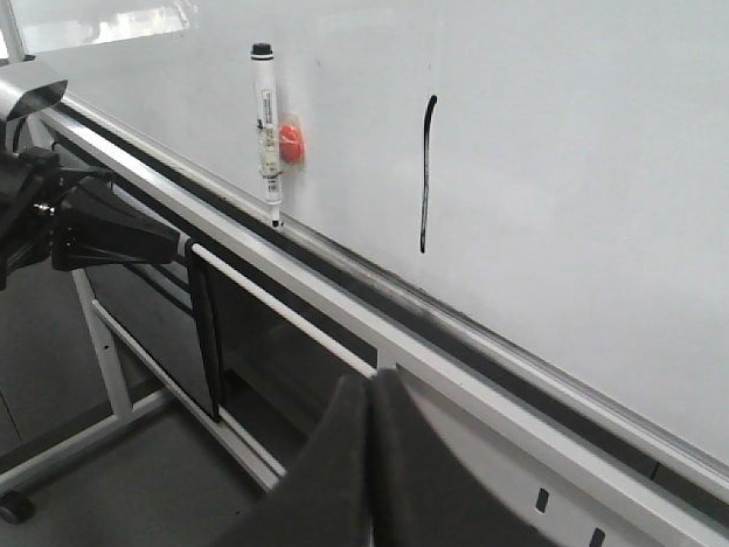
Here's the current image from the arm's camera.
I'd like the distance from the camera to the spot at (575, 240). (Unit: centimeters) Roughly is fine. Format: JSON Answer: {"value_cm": 28}
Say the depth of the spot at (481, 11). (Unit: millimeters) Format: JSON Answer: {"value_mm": 275}
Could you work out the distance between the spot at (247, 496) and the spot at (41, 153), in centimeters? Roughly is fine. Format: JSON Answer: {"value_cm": 104}
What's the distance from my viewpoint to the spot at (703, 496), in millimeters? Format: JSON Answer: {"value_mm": 293}
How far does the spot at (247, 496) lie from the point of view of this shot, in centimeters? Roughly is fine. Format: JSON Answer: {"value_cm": 124}
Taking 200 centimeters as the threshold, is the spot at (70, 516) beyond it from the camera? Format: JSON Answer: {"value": false}
